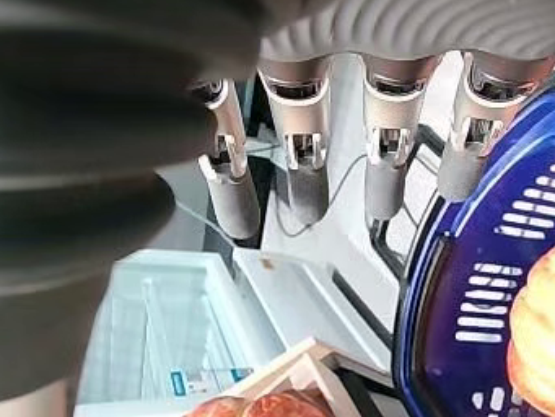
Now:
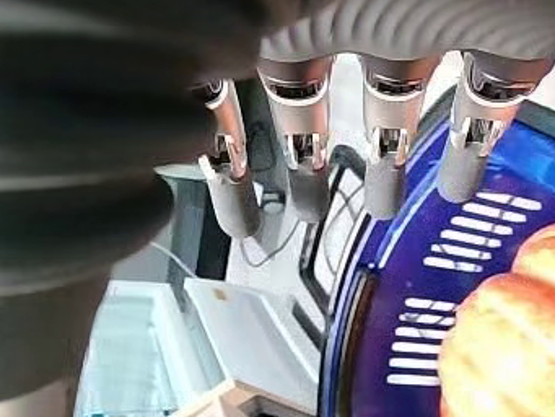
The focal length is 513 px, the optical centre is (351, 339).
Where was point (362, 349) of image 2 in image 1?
[435, 309]
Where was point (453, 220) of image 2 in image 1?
[525, 192]
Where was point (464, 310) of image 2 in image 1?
[537, 272]
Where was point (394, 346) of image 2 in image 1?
[463, 306]
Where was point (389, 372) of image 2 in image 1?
[457, 330]
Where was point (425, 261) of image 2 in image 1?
[496, 229]
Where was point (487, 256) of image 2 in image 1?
[551, 224]
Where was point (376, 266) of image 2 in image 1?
[452, 234]
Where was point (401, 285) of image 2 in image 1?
[472, 252]
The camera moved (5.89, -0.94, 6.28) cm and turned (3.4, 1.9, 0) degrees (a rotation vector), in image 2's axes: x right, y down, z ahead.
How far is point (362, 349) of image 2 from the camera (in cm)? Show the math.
Same point in image 1: (435, 309)
Lens distortion: small
With the camera's turn undone = (435, 309) rotated by (-3.4, -1.9, 0) degrees = (417, 340)
Disparity in x = 417 - 362 = 55 px
Pixels from centre = 417 - 351 = 66 px
Depth = (focal length * move right - pixels from centre * move ahead) / disparity = (513 * 5.89 - 66 * 6.28) / 55 = (3021.57 - 414.48) / 55 = 2607.09 / 55 = 47.4 cm
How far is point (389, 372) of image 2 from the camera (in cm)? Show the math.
Same point in image 1: (457, 330)
Lens distortion: small
With the camera's turn undone = (457, 330) rotated by (-3.4, -1.9, 0) degrees = (439, 360)
Disparity in x = 439 - 389 = 50 px
Pixels from centre = 439 - 351 = 88 px
Depth = (focal length * move right - pixels from centre * move ahead) / disparity = (513 * 5.89 - 88 * 6.28) / 50 = (3021.57 - 552.64) / 50 = 2468.93 / 50 = 49.4 cm
